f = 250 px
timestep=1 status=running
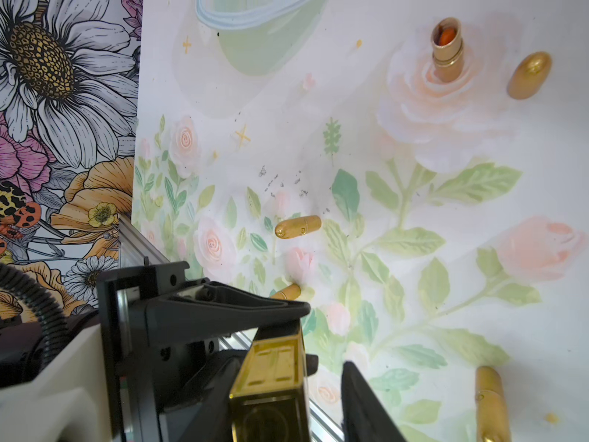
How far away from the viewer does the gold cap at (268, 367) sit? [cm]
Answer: ~8.5 centimetres
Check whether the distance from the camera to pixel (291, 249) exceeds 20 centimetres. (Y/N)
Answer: Y
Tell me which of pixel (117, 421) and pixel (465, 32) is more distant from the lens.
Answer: pixel (465, 32)
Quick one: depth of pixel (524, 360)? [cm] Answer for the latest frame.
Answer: ~20.4 centimetres
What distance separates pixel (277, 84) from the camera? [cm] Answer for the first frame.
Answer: ~31.6 centimetres
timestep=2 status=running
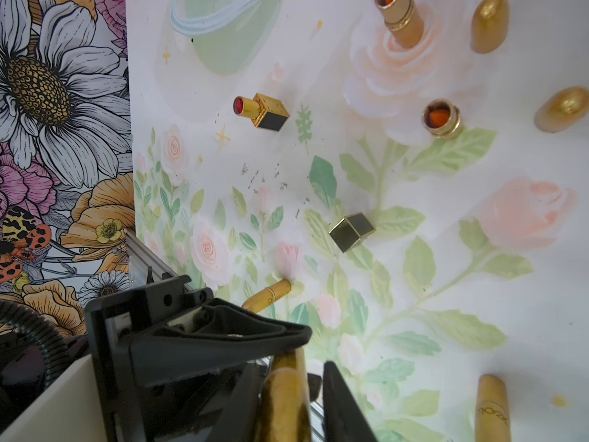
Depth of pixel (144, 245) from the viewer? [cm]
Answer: ~58.4 centimetres
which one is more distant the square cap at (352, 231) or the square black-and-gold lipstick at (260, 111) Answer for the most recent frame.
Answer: the square black-and-gold lipstick
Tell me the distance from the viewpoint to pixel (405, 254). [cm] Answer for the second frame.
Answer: ~22.8 centimetres
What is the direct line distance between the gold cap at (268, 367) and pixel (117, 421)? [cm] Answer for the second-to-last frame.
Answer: ~9.5 centimetres
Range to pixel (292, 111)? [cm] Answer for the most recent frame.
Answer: ~28.0 centimetres
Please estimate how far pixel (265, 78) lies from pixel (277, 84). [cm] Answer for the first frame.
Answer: ~2.1 centimetres
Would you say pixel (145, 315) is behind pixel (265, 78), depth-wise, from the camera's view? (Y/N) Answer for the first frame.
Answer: N
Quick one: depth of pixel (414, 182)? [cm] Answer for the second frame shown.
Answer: ~21.5 centimetres
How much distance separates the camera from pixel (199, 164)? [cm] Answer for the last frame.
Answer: ~40.0 centimetres
